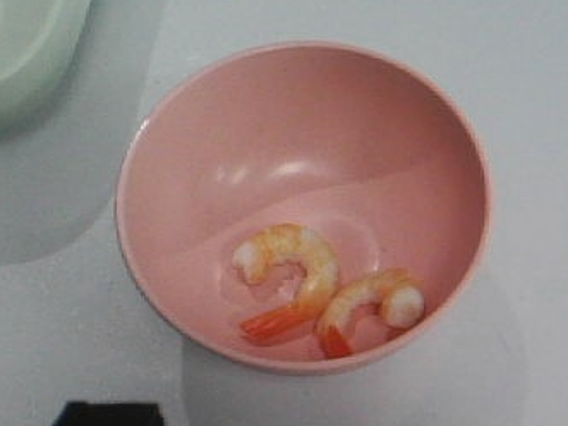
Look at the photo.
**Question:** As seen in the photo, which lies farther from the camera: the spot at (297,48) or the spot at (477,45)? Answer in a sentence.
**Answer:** From the camera's viewpoint, the farther of the spot at (297,48) and the spot at (477,45) is the spot at (477,45).

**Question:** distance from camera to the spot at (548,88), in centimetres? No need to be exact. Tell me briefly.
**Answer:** The spot at (548,88) is at a depth of 39 centimetres.

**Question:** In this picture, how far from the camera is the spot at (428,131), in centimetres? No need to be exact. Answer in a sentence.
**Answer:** Seen from the camera, the spot at (428,131) lies at a depth of 33 centimetres.

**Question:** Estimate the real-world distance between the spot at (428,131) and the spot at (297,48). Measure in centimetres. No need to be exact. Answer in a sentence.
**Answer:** From the spot at (428,131) to the spot at (297,48) it is 6 centimetres.

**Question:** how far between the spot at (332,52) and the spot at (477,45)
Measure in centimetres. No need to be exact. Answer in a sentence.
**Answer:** Going straight from the spot at (332,52) to the spot at (477,45) covers 10 centimetres.

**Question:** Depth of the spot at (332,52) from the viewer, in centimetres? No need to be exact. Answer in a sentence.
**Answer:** The spot at (332,52) appears at a camera distance of 33 centimetres.

